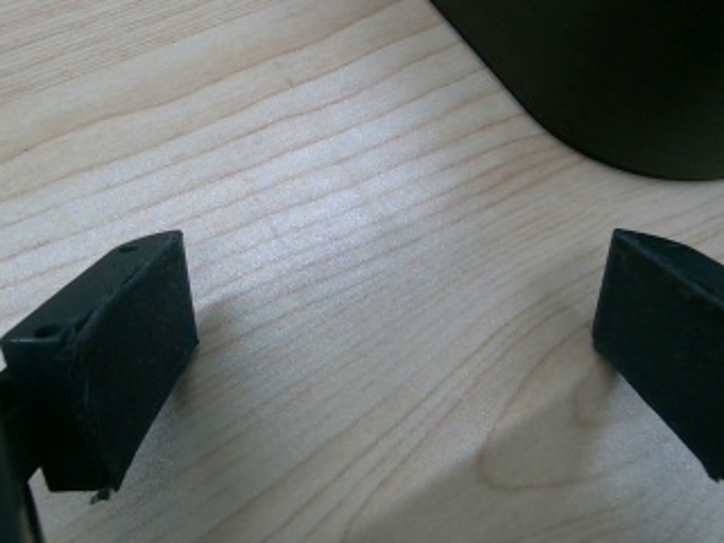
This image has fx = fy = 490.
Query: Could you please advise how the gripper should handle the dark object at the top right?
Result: Please approach it slowly and grip it gently, since only part of it is in view.
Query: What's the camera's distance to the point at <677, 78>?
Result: ~91 mm
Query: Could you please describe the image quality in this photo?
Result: Slightly soft and grainy.
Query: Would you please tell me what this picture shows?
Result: It shows two dark gripper fingers over a light wood-grain surface, with part of a smooth, dark object with a rounded corner at the top right.
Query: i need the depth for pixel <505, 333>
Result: ~101 mm
